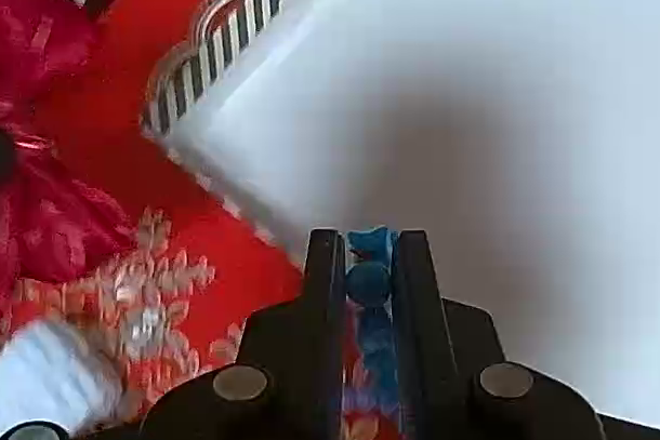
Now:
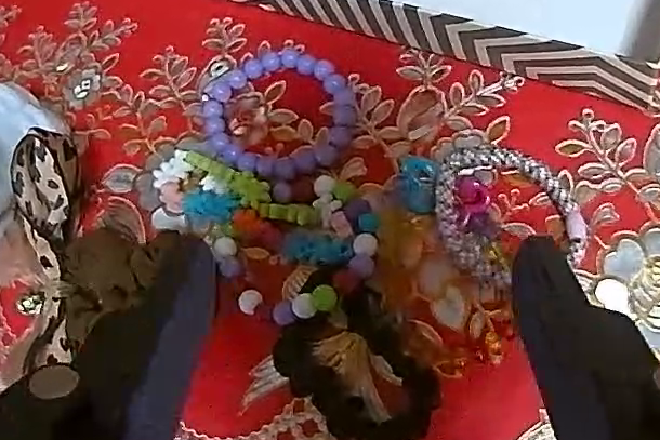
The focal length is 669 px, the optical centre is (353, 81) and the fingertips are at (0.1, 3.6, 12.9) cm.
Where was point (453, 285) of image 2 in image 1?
out of view
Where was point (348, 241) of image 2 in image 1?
out of view
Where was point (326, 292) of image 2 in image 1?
out of view
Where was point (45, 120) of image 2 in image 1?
[92, 382]
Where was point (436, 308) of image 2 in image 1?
out of view
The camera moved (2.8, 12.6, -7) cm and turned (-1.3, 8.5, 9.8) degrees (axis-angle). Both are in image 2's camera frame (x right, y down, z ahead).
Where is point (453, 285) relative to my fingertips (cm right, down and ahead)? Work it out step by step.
Match in image 1: out of view, so can't triangulate
Depth ≈ 24.1 cm
Right of the camera ≈ 3.8 cm
Down from the camera ≈ 7.7 cm
From the fingertips = (right, down, depth) − fingertips = (3.8, 7.7, 24.1) − (0.1, 3.6, 12.9) = (3.7, 4.1, 11.2) cm
If I closed now, would that point be between the fingertips? no
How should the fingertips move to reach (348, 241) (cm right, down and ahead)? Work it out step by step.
Match in image 1: out of view, so can't triangulate
Depth ≈ 24.8 cm
Right of the camera = (x − centre x) × depth / focal length = (348 − 353) × 24.8 / 669 = -0.2 cm
Down from the camera = (y − centre y) × depth / focal length = (241 − 81) × 24.8 / 669 = 5.9 cm
From the fingertips = (right, down, depth) − fingertips = (-0.2, 5.9, 24.8) − (0.1, 3.6, 12.9) = (-0.3, 2.3, 11.9) cm
If I closed now, would that point be between the fingertips? no
